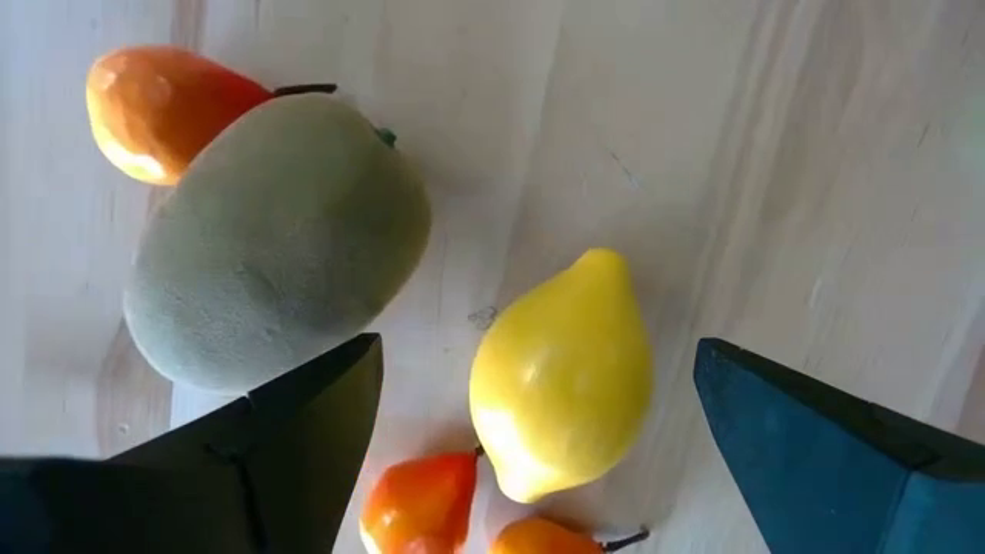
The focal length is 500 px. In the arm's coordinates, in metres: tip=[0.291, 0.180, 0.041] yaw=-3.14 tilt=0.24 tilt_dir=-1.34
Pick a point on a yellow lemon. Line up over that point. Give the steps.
Yellow lemon: pixel (562, 374)
Where the gripper would land: (541, 367)
Gap right in the picture ≈ 0.005 m
Gap up in the picture ≈ -0.002 m
Picture right, in the arm's axes = (cos(yaw), sin(yaw)) = (cos(-3.14), sin(-3.14)) = (-1.000, -0.002)
Picture up, in the arm's axes = (-sin(yaw), cos(yaw)) = (0.002, -1.000)
Move = gap right × picture right + gap up × picture up = 0.005 × (-1.000, -0.002) + (-0.002) × (0.002, -1.000) = (-0.005, 0.002) m
Goal = tip + move = (0.291, 0.180) + (-0.005, 0.002) = (0.286, 0.182) m
Length of the move = √((-0.005)² + 0.002²) = 0.005 m
Lined up before the move (within 0.02 m)? 0.005 < 0.02, so yes
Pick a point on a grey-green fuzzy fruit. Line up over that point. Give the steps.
Grey-green fuzzy fruit: pixel (277, 263)
Where the gripper would land: (541, 367)
Gap right in the picture ≈ -0.050 m
Gap up in the picture ≈ 0.024 m
Picture right, in the arm's axes = (cos(yaw), sin(yaw)) = (cos(-3.14), sin(-3.14)) = (-1.000, -0.002)
Picture up, in the arm's axes = (-sin(yaw), cos(yaw)) = (0.002, -1.000)
Move = gap right × picture right + gap up × picture up = -0.050 × (-1.000, -0.002) + 0.024 × (0.002, -1.000) = (0.050, -0.024) m
Goal = tip + move = (0.291, 0.180) + (0.050, -0.024) = (0.341, 0.156) m
Length of the move = √(0.050² + (-0.024)²) = 0.055 m
Lined up before the move (within 0.02 m)? 0.055 ≥ 0.02, so no
